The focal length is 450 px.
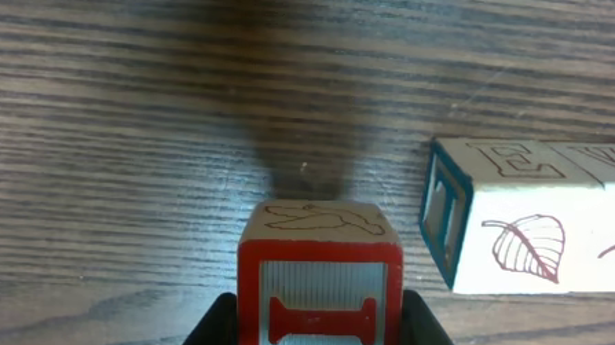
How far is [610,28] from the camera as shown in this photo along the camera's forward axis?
111 mm

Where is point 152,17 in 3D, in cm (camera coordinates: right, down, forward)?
(-3.7, -3.7, 10.5)

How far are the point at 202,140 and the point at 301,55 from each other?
0.035 m

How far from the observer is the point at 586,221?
10.0 centimetres

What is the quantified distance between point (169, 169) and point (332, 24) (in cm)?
5.8

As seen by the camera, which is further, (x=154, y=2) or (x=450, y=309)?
(x=450, y=309)

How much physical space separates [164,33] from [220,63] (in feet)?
0.049

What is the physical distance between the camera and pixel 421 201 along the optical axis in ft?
0.427

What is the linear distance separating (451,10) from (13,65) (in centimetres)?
10.8

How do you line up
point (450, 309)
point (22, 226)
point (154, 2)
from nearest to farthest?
point (154, 2)
point (22, 226)
point (450, 309)

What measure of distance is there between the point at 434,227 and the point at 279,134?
0.048m

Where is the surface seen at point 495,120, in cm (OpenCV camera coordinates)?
(5.1, -1.4, 12.0)

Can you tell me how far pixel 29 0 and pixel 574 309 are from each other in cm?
18.4

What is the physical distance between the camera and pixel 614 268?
0.348 ft

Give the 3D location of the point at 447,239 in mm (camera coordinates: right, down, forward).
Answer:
(34, 16, 109)

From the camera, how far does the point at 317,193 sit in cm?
12.7

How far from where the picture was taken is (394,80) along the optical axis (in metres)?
0.114

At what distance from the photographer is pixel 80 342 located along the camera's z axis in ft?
0.482

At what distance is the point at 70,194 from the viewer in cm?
12.4

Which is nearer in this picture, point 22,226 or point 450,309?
point 22,226

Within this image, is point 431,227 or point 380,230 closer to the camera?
point 380,230

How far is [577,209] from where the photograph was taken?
99 millimetres

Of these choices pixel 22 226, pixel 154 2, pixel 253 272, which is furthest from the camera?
pixel 22 226
